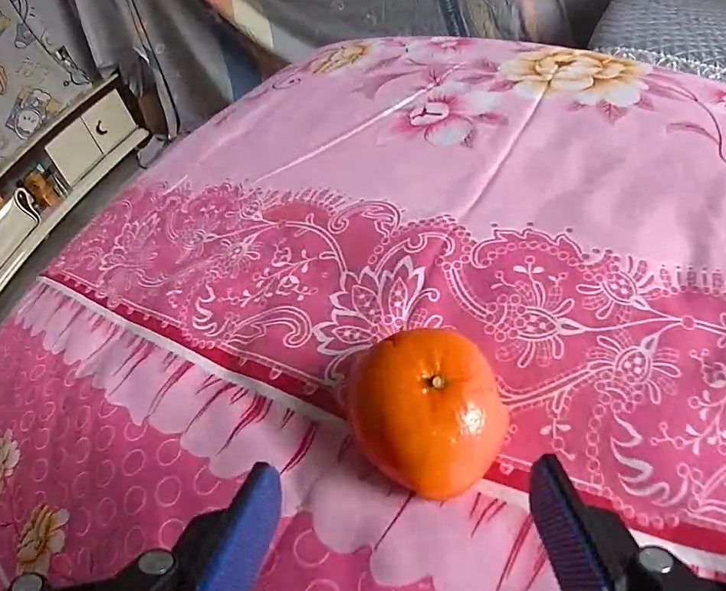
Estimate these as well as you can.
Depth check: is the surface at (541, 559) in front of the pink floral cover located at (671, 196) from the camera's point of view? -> Yes.
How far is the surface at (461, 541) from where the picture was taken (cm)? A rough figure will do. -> 15 cm from the camera.
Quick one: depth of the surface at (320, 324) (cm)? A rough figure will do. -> 24 cm, roughly.
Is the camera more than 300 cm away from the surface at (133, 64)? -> No.
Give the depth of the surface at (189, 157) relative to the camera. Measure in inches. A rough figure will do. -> Maybe 17 in.
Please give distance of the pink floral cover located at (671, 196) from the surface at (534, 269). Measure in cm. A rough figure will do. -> Roughly 10 cm in a straight line.
